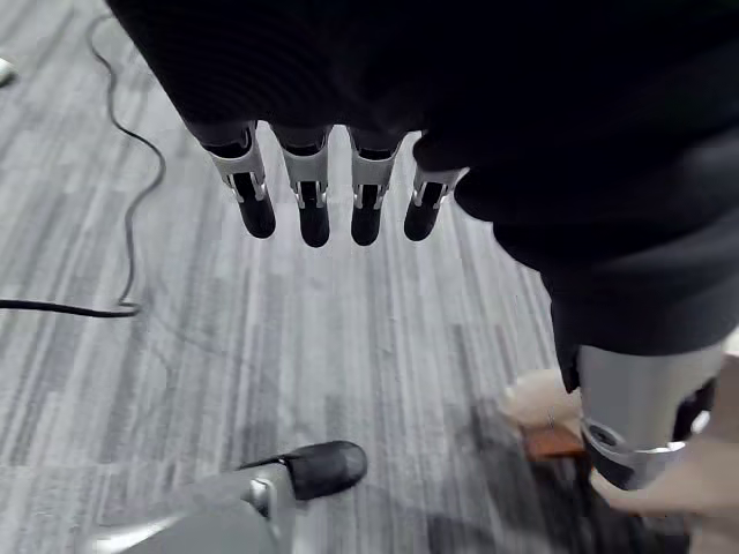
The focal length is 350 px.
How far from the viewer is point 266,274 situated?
0.732 m

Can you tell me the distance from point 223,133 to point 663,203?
107mm

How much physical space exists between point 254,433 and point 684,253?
25.01 inches

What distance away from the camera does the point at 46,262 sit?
70.0 centimetres

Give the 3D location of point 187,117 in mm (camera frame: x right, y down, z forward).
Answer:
(-45, -40, 82)

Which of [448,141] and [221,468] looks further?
[221,468]

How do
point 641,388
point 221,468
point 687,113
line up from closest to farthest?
point 687,113 < point 641,388 < point 221,468

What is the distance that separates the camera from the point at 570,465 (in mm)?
635

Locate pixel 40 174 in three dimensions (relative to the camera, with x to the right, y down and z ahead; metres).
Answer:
(-0.780, -0.261, 0.804)

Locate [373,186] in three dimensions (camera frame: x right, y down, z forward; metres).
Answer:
(-0.002, -0.045, 0.153)

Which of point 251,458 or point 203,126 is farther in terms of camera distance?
point 251,458

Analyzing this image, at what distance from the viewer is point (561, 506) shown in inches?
23.83

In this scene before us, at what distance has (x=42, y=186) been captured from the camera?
0.789 meters

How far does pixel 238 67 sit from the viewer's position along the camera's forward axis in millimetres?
64

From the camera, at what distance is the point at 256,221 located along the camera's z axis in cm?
17.3

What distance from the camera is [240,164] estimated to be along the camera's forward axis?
0.132 m

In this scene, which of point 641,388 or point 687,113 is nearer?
point 687,113

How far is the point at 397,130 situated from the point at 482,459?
2.201 ft

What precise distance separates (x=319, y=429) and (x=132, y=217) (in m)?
0.616

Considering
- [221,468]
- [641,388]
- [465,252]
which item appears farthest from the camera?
[465,252]

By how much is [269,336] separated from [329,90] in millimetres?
651

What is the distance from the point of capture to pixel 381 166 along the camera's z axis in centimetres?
13.6

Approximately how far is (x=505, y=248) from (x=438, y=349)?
0.615 meters
